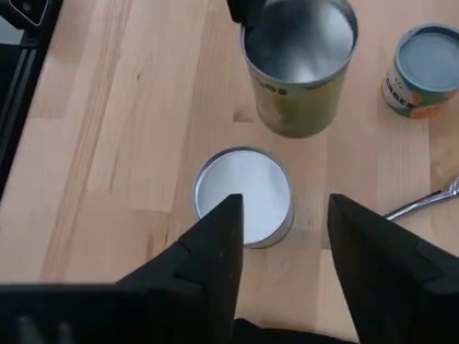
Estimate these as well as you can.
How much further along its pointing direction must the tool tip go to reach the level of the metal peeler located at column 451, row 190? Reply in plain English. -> The metal peeler located at column 451, row 190 lies ahead of the gripper tips, along the gripper axis, by 17.8 cm.
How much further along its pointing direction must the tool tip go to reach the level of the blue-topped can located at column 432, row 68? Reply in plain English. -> The blue-topped can located at column 432, row 68 lies ahead of the gripper tips, along the gripper axis, by 20.8 cm.
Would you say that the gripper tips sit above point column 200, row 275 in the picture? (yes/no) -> Yes.
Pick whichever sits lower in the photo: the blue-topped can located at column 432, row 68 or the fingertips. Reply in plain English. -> The fingertips are lower in the photo.
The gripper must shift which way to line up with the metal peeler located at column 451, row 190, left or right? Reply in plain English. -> To reach the metal peeler located at column 451, row 190, the hand has to go right.
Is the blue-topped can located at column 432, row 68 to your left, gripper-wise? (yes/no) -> No
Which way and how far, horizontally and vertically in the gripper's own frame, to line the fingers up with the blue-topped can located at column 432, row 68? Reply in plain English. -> In the gripper frame, pointing the fingers straight at the blue-topped can located at column 432, row 68 calls for a shift of 14.2 cm to the right and 2.1 cm up.
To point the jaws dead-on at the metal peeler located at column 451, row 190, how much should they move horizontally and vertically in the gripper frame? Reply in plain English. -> The in-plane displacement from the gripper axis to the metal peeler located at column 451, row 190 amounts to 16.2 cm to the right and 7.8 cm down.
